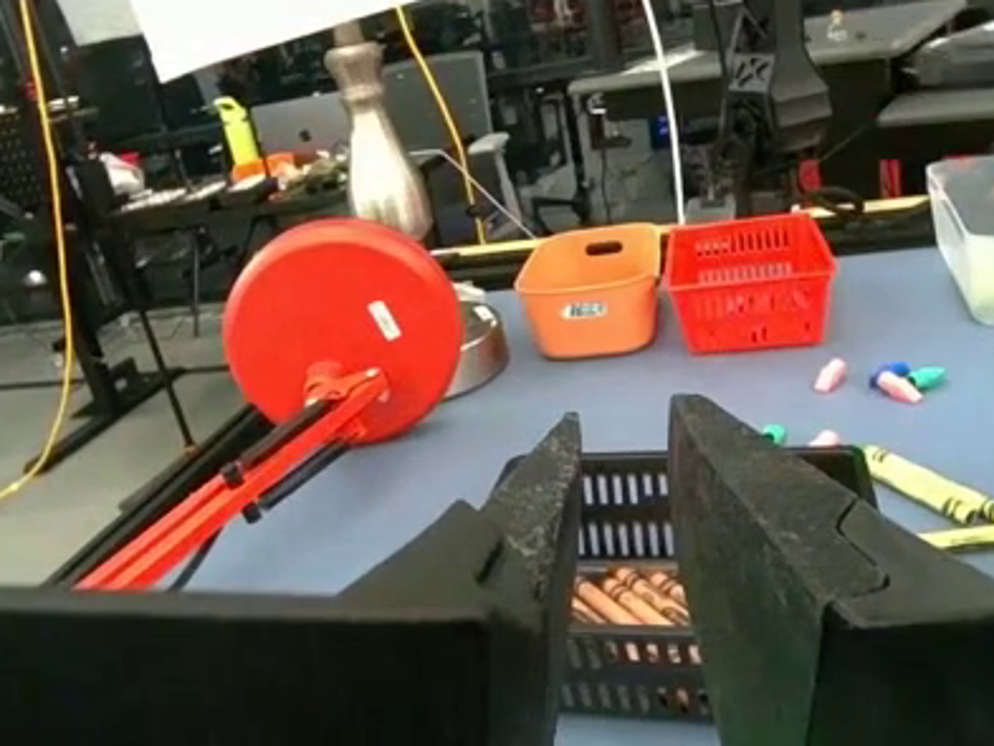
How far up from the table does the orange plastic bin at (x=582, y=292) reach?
0.055 m

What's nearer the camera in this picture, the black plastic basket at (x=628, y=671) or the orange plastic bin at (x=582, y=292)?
the black plastic basket

